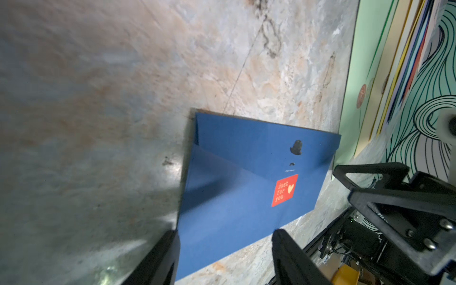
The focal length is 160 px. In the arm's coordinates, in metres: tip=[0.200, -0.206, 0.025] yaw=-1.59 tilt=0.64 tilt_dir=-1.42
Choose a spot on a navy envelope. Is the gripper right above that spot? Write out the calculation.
Navy envelope: pixel (243, 156)
Going straight down, the gripper lands at: (208, 214)
Error right in the picture: about 0.029 m
Error up in the picture: about 0.034 m
Picture right, in the arm's axes = (cos(yaw), sin(yaw)) = (cos(-1.59), sin(-1.59)) = (-0.019, -1.000)
Picture up, in the arm's axes = (-sin(yaw), cos(yaw)) = (1.000, -0.019)
Move = error right * picture right + error up * picture up = 0.029 * (-0.019, -1.000) + 0.034 * (1.000, -0.019) = (0.033, -0.030) m
Target = tip + move = (0.200, -0.206) + (0.033, -0.030) = (0.233, -0.236) m
Distance to move = sqrt(0.033^2 + (-0.030)^2) = 0.045 m
Lined up (within 0.02 m)? 0.045 >= 0.02, so no
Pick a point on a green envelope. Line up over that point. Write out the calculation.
Green envelope: pixel (376, 11)
Going straight down, the gripper lands at: (208, 214)
Error right in the picture: about 0.205 m
Error up in the picture: about 0.144 m
Picture right, in the arm's axes = (cos(yaw), sin(yaw)) = (cos(-1.59), sin(-1.59)) = (-0.019, -1.000)
Picture up, in the arm's axes = (-sin(yaw), cos(yaw)) = (1.000, -0.019)
Move = error right * picture right + error up * picture up = 0.205 * (-0.019, -1.000) + 0.144 * (1.000, -0.019) = (0.140, -0.208) m
Target = tip + move = (0.200, -0.206) + (0.140, -0.208) = (0.340, -0.414) m
Distance to move = sqrt(0.140^2 + (-0.208)^2) = 0.251 m
Lined up before moving (within 0.02 m)? 0.251 >= 0.02, so no
